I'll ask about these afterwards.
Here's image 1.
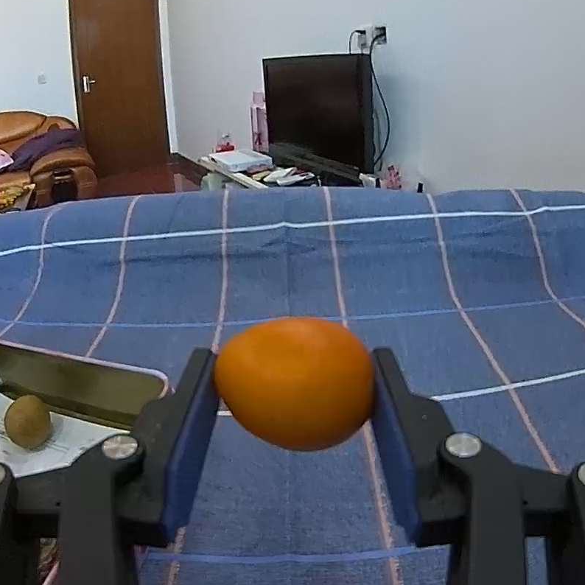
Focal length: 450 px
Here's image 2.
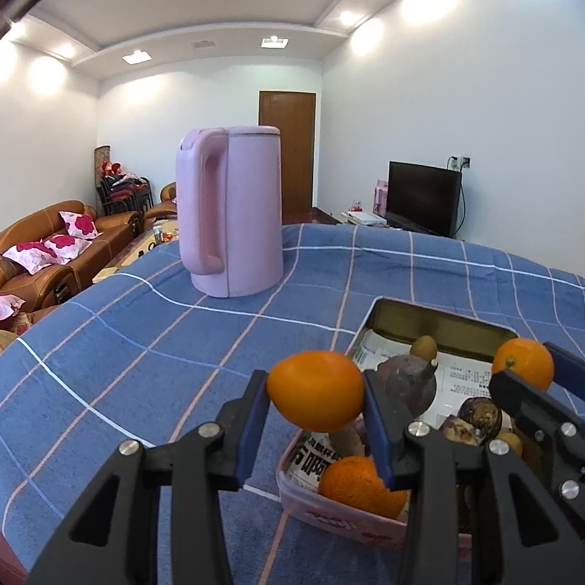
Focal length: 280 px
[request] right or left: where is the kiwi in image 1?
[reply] left
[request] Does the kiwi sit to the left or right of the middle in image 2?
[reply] right
